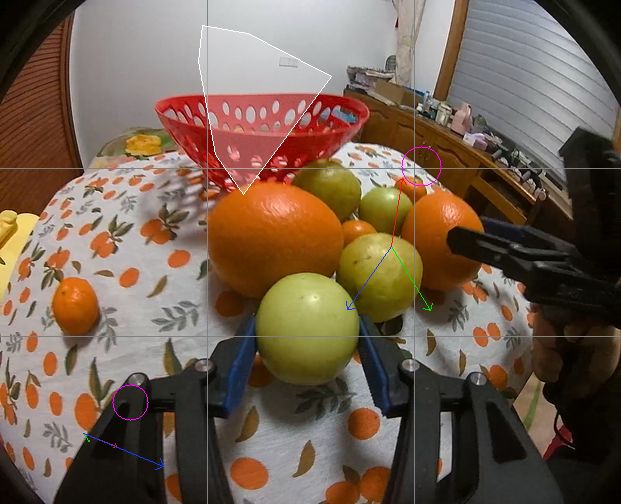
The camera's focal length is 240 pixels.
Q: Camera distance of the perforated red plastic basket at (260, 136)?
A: 16.0cm
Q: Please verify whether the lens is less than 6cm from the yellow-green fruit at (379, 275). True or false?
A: False
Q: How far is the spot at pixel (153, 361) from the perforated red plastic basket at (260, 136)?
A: 17.5cm
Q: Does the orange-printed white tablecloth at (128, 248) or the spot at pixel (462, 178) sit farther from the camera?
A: The spot at pixel (462, 178)
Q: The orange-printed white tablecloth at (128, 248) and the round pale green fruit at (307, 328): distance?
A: 19.1cm
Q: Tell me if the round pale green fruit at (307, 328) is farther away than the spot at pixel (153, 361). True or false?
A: False
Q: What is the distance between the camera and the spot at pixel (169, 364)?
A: 12.0cm
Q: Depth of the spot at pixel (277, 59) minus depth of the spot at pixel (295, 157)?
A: 131.1cm
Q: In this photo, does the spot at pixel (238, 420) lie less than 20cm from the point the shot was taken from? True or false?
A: True
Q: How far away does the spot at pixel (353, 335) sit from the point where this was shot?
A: 10.0cm
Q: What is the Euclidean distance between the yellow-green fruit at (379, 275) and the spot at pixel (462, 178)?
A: 136.6cm
